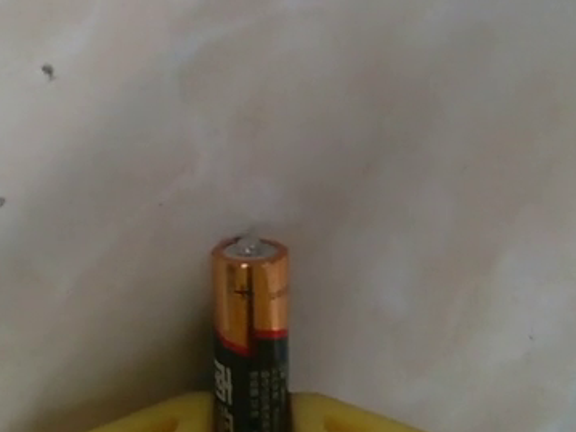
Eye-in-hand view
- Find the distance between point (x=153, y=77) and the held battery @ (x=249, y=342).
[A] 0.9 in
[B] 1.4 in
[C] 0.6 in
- B
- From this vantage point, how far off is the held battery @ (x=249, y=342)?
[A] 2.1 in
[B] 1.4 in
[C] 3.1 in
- C
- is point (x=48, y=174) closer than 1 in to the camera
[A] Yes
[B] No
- B
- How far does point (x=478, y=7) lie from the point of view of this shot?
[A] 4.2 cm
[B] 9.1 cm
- B
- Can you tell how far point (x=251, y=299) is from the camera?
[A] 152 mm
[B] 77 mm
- B
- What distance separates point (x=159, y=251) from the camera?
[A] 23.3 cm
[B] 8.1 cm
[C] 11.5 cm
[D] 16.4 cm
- B
